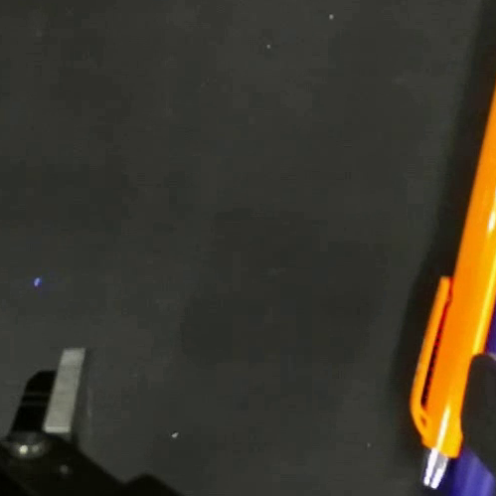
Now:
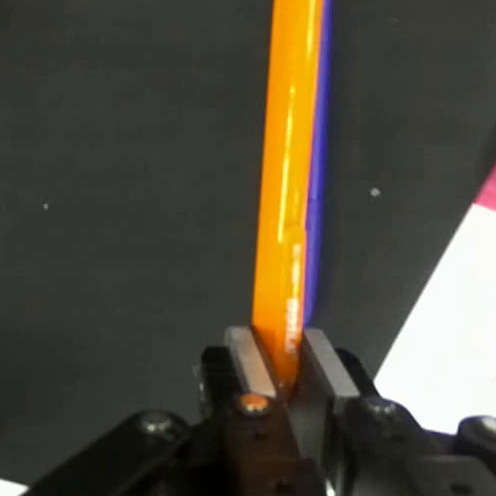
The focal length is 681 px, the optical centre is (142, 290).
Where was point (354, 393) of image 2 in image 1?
on the gripper
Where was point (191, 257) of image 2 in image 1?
[366, 492]
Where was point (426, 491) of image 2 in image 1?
on the gripper
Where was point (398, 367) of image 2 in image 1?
out of view
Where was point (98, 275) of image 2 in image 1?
out of view
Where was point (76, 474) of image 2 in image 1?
on the gripper
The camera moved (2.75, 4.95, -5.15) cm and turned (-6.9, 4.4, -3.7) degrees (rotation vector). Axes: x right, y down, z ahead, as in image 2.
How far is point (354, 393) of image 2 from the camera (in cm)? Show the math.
Same point in image 1: it moves with the camera, so can't triangulate
Estimated depth ≈ 13.5 cm
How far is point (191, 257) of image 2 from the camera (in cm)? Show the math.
Same point in image 1: (366, 492)
Lens distortion: small
Without the rotation = (366, 492) rotated by (6.9, -4.4, 3.7) degrees = (294, 414)
Shift in y = 414 − 257 = 157 px
Pixels from centre = 414 − 290 = 124 px
Depth = (focal length × move down − pixels from centre × move ahead) / shift = (681 × 4.95 − 124 × (-5.15)) / 157 = (3370.95 − (-638.6)) / 157 = 4009.55 / 157 = 25.5 cm
